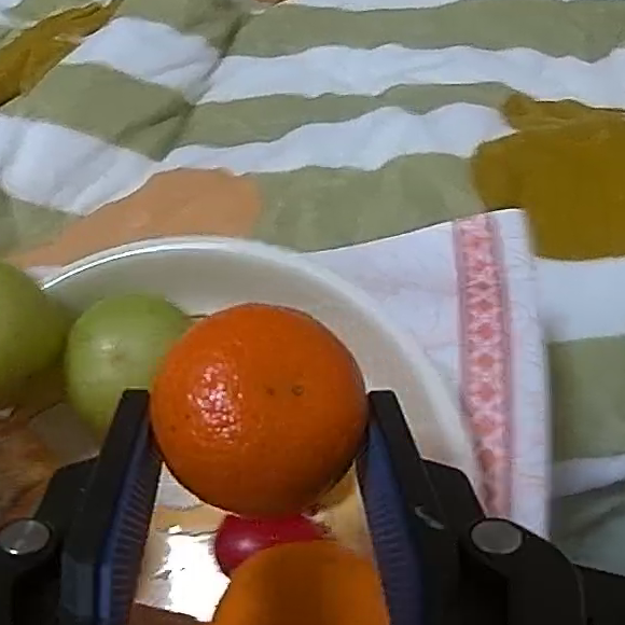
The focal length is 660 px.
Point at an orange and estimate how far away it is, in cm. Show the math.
Pixel: (260, 394)
Edges: (183, 484), (333, 334)
Span in the image = sqrt((333 - 183)**2 + (484 - 334)**2) = 212 px
Physical span ~ 3.5 cm
Depth = focal length * physical span / span in the image = 660 * 3.5 / 212 = 10.9 cm
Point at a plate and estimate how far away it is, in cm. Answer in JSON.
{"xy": [199, 273], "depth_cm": 24.7}
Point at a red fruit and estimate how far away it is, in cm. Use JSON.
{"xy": [241, 536], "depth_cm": 18.8}
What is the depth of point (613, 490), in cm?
38.6
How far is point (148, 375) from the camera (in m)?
0.203
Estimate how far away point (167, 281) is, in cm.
25.0
